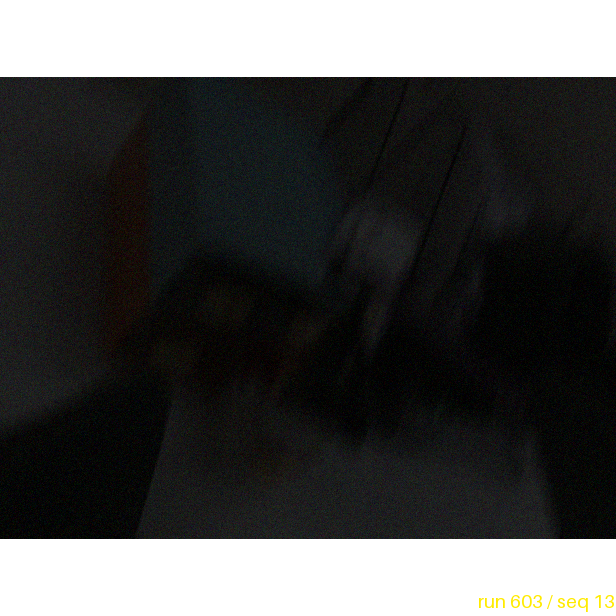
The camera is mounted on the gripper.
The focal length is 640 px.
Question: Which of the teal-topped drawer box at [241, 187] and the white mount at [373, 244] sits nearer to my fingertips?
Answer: The white mount.

